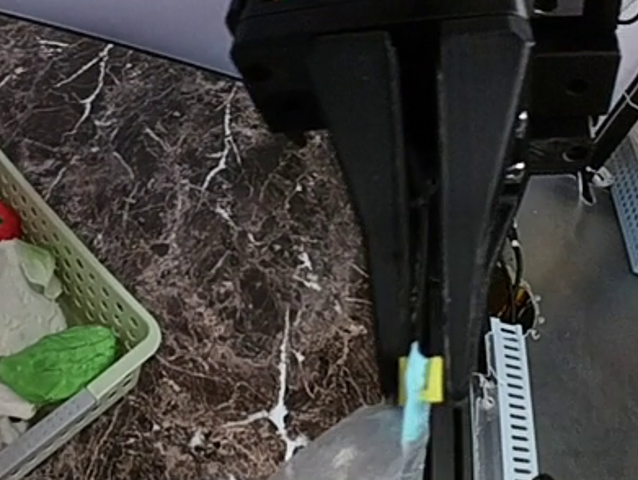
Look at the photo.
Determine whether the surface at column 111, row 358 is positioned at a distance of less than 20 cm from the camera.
no

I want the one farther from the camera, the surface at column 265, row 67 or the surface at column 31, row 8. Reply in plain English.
The surface at column 31, row 8 is more distant.

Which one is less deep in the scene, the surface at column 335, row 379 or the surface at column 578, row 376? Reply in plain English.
The surface at column 335, row 379, it seems.

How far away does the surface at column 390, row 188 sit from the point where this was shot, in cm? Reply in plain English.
I'd say 11.0 cm.

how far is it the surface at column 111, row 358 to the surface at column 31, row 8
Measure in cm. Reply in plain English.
61.2 cm

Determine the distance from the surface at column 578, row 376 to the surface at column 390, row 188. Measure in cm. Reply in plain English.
Estimated: 52.3 cm.

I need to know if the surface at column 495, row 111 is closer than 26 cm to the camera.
yes

